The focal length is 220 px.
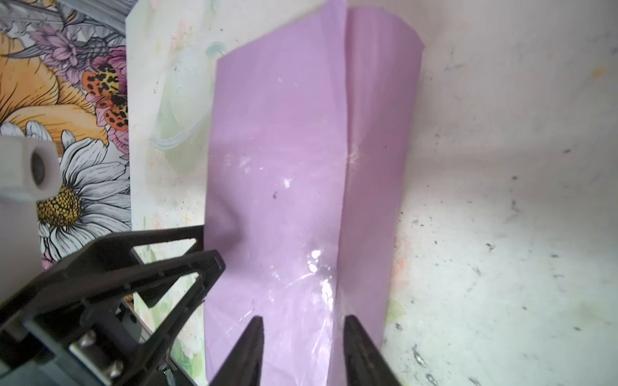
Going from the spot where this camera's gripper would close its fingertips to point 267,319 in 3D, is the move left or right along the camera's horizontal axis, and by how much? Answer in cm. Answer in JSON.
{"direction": "left", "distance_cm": 2.3}

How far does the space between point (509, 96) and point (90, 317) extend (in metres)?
0.248

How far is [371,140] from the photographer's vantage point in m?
0.110

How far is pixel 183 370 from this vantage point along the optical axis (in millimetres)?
414

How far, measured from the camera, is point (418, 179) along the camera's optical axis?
0.516ft

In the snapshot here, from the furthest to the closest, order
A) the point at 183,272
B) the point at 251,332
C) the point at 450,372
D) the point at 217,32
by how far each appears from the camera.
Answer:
the point at 217,32 > the point at 450,372 > the point at 183,272 > the point at 251,332

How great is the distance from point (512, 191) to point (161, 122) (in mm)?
525

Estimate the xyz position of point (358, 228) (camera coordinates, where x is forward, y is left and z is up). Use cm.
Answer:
(11.5, -2.9, -1.2)

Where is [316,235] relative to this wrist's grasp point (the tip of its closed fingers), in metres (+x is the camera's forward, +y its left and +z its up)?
(0.019, -0.008, 0.035)

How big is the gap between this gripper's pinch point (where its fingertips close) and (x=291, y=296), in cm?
3.5

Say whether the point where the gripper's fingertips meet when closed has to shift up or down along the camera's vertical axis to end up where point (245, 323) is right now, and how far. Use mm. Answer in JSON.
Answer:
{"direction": "down", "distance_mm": 32}

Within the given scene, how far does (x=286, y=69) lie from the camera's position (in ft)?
0.395

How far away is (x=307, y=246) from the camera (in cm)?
11.7

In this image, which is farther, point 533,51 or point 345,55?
point 533,51

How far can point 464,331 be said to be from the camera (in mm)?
144

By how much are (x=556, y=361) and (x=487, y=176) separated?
102 mm

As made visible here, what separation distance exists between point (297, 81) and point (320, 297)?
4.26 inches

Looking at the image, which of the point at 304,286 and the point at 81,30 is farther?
the point at 81,30

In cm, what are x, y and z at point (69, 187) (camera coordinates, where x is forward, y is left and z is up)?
(52.3, 56.5, 4.1)

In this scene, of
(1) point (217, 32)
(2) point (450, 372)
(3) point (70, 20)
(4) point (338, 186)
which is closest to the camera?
(4) point (338, 186)

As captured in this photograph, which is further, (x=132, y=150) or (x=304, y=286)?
(x=132, y=150)

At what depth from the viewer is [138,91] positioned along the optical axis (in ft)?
1.628

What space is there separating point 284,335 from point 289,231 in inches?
2.46

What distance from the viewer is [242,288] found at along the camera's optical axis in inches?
6.31

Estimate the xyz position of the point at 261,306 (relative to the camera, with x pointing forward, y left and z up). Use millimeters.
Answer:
(149, 29, -65)

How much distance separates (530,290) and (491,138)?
0.086 meters

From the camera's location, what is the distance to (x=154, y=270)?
0.119 meters
